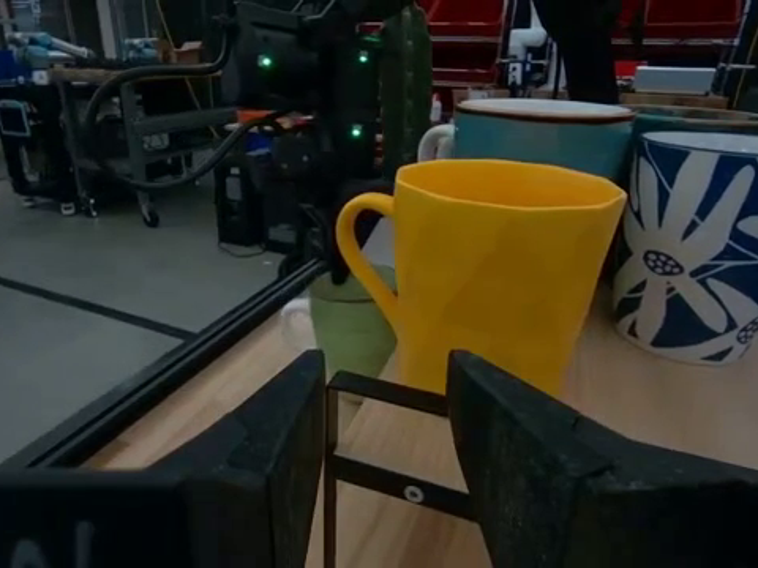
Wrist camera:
Does the blue-and-white mug at pixel (x=731, y=194) lie closer than 40 cm to the tips of the claw? (yes/no) -> yes
Does the handle at pixel (x=436, y=141) lie closer than 40 cm to the tips of the claw? (yes/no) -> yes
